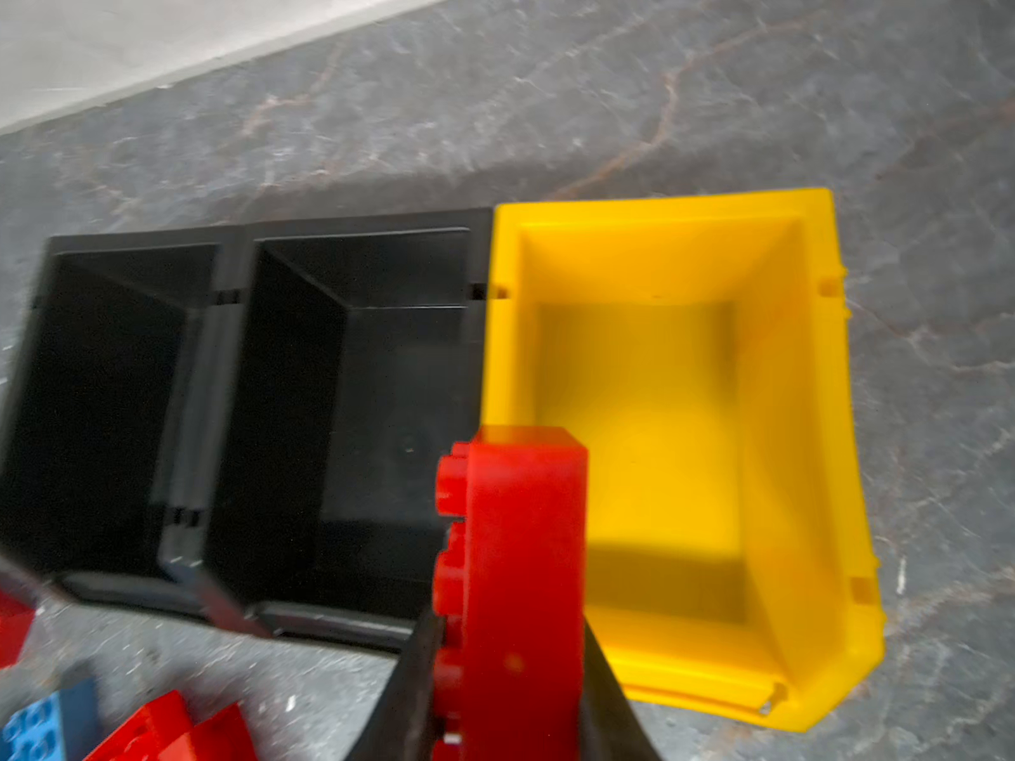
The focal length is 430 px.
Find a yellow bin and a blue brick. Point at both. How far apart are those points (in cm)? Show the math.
Yellow bin: at (666, 310), depth ≈ 22.4 cm
Blue brick: at (53, 730), depth ≈ 23.5 cm
Gap in the image plane ≈ 40.0 cm
Depth gap = 23.5 - 22.4 = 1.1 cm
Distance = sqrt(gap in the image plane^2 + depth gap^2) = sqrt(40.0^2 + 1.1^2) = 40.0 cm
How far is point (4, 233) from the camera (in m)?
0.354
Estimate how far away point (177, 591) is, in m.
0.206
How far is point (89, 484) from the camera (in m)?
0.234
